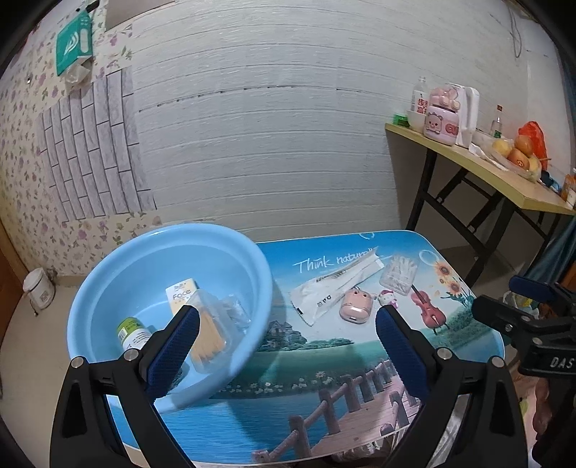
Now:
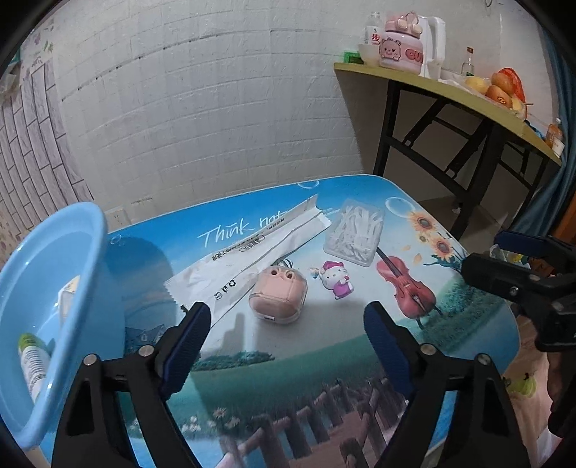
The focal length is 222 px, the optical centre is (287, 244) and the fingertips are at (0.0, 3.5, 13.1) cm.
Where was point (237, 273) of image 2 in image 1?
[332, 291]
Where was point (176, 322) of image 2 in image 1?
[287, 319]
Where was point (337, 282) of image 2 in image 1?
[389, 302]
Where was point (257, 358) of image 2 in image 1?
[343, 342]
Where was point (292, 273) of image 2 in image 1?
[366, 294]
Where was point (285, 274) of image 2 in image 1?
[362, 294]
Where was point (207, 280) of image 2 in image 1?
[314, 294]
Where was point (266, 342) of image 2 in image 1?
[348, 333]
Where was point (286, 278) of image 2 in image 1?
[363, 297]
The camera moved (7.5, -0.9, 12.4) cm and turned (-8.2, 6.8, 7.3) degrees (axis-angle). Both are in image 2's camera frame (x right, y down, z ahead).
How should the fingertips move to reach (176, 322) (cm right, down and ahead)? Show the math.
Match in image 1: (287, 319)
Lens distortion: too large to triangulate
Depth by eye ≈ 17.2 cm
Right of the camera ≈ -10.0 cm
Down from the camera ≈ 7.0 cm
From the fingertips = (right, down, depth) − fingertips = (-10.0, 7.0, 17.2) − (0.0, 3.5, 13.1) = (-10.0, 3.5, 4.1) cm
Between the fingers? no
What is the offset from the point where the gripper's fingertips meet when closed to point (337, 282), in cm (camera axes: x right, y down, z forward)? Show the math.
Match in image 1: (389, 302)
Lens distortion: too large to triangulate
Depth by eye ≈ 18.3 cm
Right of the camera = (x − centre x) × depth / focal length = (337 − 287) × 18.3 / 222 = 4.1 cm
Down from the camera = (y − centre y) × depth / focal length = (282 − 244) × 18.3 / 222 = 3.1 cm
From the fingertips = (right, down, depth) − fingertips = (4.1, 3.1, 18.3) − (0.0, 3.5, 13.1) = (4.1, -0.4, 5.2) cm
Between the fingers? no
